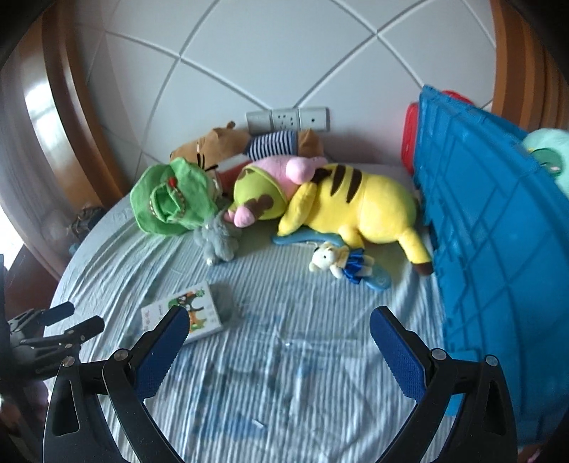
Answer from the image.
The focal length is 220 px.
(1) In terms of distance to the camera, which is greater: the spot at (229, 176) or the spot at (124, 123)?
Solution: The spot at (124, 123), I'd say.
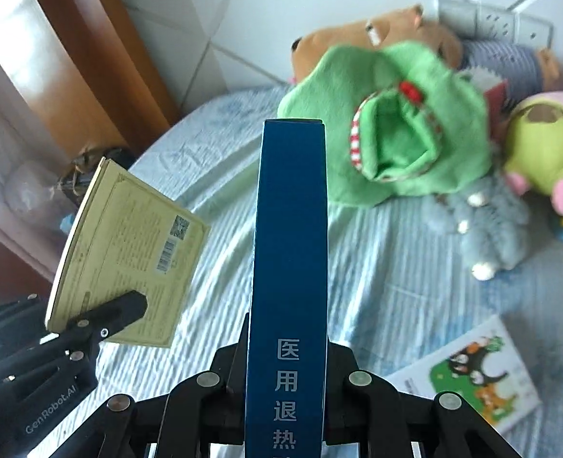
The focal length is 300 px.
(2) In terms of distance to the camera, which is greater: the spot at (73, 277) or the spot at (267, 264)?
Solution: The spot at (73, 277), I'd say.
